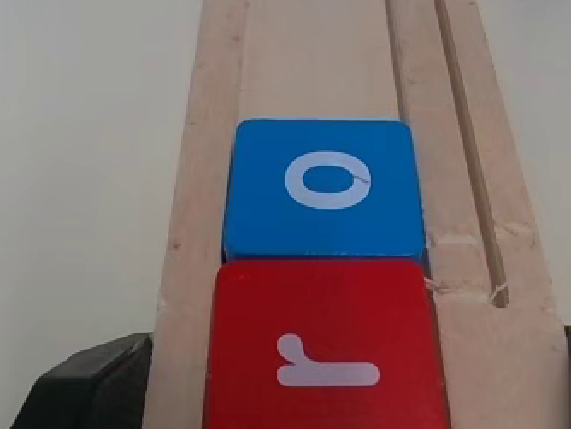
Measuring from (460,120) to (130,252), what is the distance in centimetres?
6.7

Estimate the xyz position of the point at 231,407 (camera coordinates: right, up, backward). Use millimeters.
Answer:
(-7, -25, -85)

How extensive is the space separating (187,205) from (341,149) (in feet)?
0.09

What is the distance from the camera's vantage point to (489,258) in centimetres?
10.8

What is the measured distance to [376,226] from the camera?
106 mm

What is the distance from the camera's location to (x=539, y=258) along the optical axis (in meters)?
0.11

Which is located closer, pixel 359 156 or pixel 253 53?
pixel 359 156

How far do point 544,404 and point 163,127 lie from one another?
0.09 metres

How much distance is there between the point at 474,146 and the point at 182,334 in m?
0.06

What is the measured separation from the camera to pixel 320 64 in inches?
5.77

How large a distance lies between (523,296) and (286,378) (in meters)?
0.04

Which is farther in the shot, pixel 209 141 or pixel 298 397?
pixel 209 141

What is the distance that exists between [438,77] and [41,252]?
84mm

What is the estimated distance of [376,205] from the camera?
0.11 meters

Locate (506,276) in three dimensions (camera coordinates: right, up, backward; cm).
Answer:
(3.5, -1.0, -10.6)

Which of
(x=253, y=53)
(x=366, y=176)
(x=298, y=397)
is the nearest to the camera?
(x=298, y=397)

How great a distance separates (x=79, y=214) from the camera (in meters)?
0.12

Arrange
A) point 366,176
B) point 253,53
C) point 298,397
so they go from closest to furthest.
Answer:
1. point 298,397
2. point 366,176
3. point 253,53

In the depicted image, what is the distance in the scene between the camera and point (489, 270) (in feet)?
0.35

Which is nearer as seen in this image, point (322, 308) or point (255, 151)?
point (322, 308)

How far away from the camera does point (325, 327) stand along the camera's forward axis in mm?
94

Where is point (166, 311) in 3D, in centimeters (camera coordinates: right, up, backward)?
(-1.8, -1.5, -10.1)

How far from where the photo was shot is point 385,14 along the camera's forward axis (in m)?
0.16
